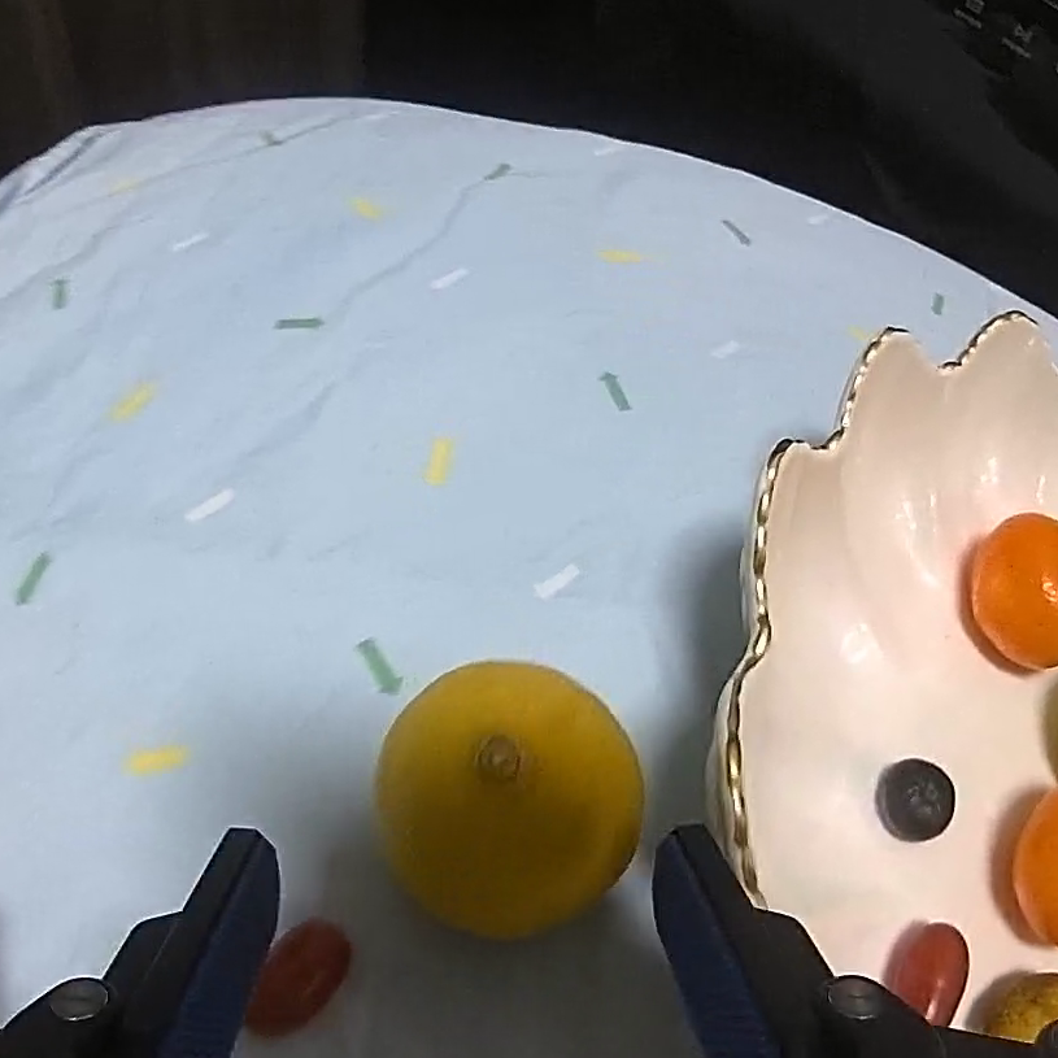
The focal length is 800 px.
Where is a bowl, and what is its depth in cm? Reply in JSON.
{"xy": [810, 701], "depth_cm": 17.7}
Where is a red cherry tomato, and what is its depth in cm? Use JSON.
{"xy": [305, 971], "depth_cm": 15.6}
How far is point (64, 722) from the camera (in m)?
0.18
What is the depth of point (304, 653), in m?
0.20
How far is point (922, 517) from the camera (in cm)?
20.0
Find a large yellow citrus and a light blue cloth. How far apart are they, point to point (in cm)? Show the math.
Large yellow citrus: pixel (506, 778), depth ~ 13.7 cm
Light blue cloth: pixel (240, 396), depth ~ 22.4 cm
Offset across the image ~ 12.1 cm
Depth offset = 22.4 - 13.7 = 8.7 cm
Distance = sqrt(offset across the image**2 + depth offset**2) = sqrt(12.1**2 + 8.7**2) = 14.9 cm
